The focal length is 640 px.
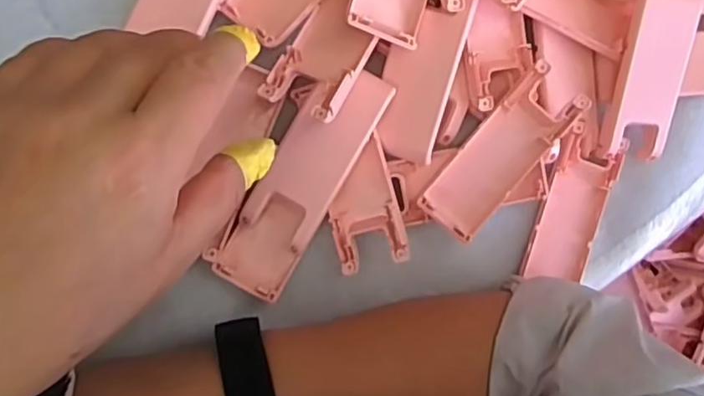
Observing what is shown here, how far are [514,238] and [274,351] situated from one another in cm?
16.1

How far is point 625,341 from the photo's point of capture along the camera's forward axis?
292 millimetres

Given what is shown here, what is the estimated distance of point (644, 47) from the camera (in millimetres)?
363

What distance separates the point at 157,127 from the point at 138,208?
0.03 metres

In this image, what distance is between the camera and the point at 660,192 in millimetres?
384

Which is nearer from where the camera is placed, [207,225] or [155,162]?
[155,162]

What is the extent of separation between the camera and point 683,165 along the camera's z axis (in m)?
0.38

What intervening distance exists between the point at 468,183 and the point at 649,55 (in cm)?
12.9

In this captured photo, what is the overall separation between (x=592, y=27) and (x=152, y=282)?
289 millimetres

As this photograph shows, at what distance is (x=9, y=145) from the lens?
0.19 m

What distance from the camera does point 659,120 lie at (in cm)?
36.7

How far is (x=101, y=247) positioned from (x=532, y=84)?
0.803ft

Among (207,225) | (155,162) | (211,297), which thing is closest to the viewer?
(155,162)

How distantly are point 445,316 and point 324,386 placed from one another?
75mm

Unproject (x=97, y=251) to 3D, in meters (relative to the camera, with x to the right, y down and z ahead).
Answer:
(-0.073, 0.015, 0.189)

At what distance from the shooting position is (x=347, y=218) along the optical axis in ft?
1.17

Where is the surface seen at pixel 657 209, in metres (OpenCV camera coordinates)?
(0.187, 0.007, 0.386)

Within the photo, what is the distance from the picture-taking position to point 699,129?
15.08 inches

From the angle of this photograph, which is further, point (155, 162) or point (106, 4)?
point (106, 4)

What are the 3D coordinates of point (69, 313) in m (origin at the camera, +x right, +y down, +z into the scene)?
(-0.081, 0.033, 0.188)

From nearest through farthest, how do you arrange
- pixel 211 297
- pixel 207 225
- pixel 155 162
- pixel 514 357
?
pixel 155 162 < pixel 207 225 < pixel 514 357 < pixel 211 297

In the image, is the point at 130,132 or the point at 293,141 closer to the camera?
the point at 130,132

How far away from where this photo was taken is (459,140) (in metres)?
0.36
